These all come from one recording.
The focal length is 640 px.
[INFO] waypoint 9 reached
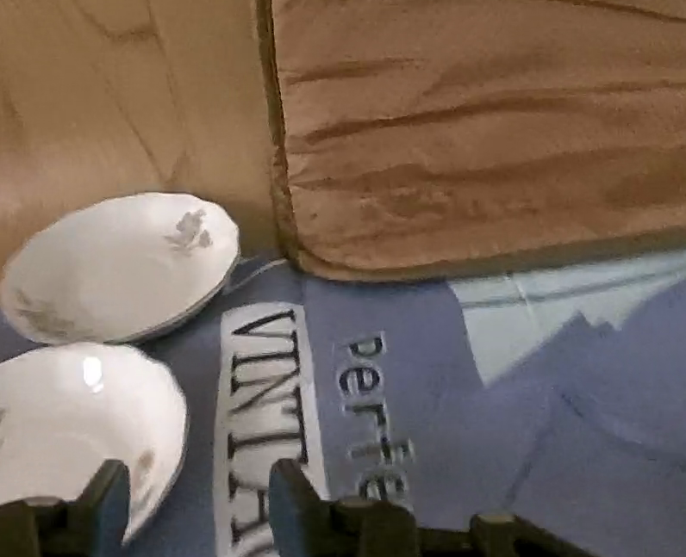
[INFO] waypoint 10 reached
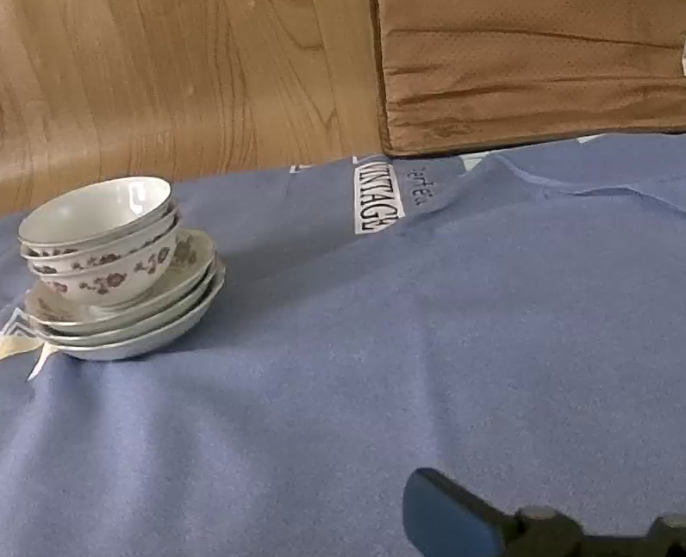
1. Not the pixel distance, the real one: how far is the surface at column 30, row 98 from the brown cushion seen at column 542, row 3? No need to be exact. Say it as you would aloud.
twenty-one inches
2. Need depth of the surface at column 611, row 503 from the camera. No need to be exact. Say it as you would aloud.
seven inches
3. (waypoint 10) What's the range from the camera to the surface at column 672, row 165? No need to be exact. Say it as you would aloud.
seventeen inches
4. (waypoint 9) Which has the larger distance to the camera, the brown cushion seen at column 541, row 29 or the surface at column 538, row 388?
the brown cushion seen at column 541, row 29
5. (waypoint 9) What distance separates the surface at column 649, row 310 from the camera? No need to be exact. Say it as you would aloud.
eight inches
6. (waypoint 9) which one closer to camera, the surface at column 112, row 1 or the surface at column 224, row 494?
the surface at column 224, row 494
